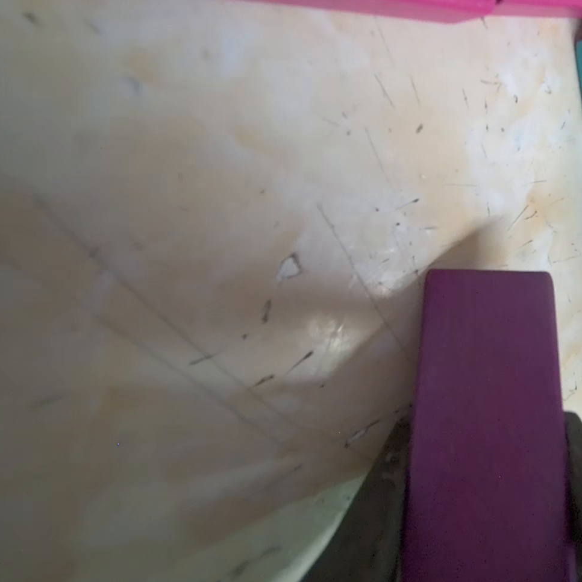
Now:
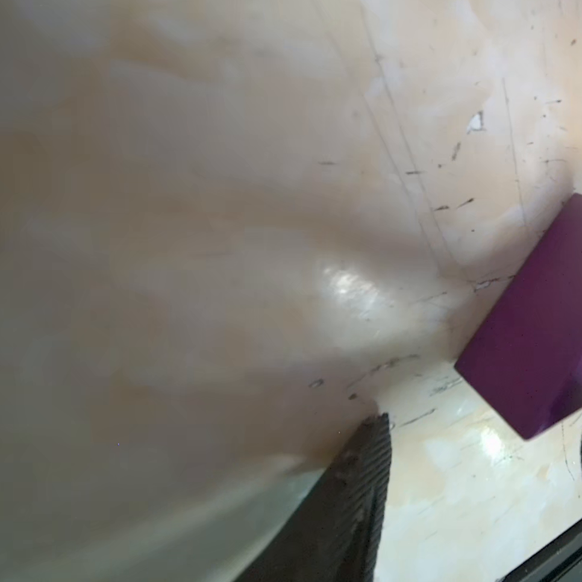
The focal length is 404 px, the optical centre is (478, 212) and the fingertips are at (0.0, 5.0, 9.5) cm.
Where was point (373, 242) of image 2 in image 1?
[163, 457]
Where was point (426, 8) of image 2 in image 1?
[158, 165]
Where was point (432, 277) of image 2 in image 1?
[273, 459]
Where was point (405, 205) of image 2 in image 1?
[200, 398]
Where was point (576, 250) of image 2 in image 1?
[451, 359]
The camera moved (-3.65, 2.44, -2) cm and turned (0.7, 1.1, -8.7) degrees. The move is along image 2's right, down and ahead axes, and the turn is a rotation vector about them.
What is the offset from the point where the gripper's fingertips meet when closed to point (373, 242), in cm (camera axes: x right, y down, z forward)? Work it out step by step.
In image 1: (163, 457)
Lens distortion: small
Corrected for the turn = (163, 457) rotated by (-0.7, -1.1, 8.7) degrees = (113, 415)
Parallax in x = 113 - 373 = -260 px
Pixels from centre = 113 - 478 = -365 px
Depth = (focal length * move right - pixels from centre * move ahead) / parallax = (404 * (-3.65) - (-365) * (-2)) / (-260) = (-1474.6 - 730) / (-260) = -2204.6 / (-260) = 8.5 cm
Right of the camera = (x - centre x) * depth / focal length = (373 - 478) * 8.5 / 404 = -2.2 cm
Down from the camera = (y - centre y) * depth / focal length = (242 - 212) * 8.5 / 404 = 0.6 cm
Offset = (right, down, depth) - fingertips = (-2.2, 0.6, 8.5) - (0.0, 5.0, 9.5) = (-2.2, -4.4, -1.0) cm
If I closed now, would that point be between the fingertips? no
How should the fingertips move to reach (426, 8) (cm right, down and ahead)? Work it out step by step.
In image 1: (158, 165)
Lens distortion: small
Corrected for the turn = (158, 165) rotated by (-0.7, -1.1, 8.7) degrees = (157, 120)
Parallax in x = 157 - 426 = -269 px
Pixels from centre = 157 - 478 = -321 px
Depth = (focal length * move right - pixels from centre * move ahead) / parallax = (404 * (-3.65) - (-321) * (-2)) / (-269) = (-1474.6 - 642) / (-269) = -2116.6 / (-269) = 7.9 cm
Right of the camera ~ -1.0 cm
Down from the camera ~ -3.7 cm
Offset = (right, down, depth) - fingertips = (-1.0, -3.7, 7.9) - (0.0, 5.0, 9.5) = (-1.0, -8.7, -1.6) cm
If I closed now, would that point be between the fingertips? no
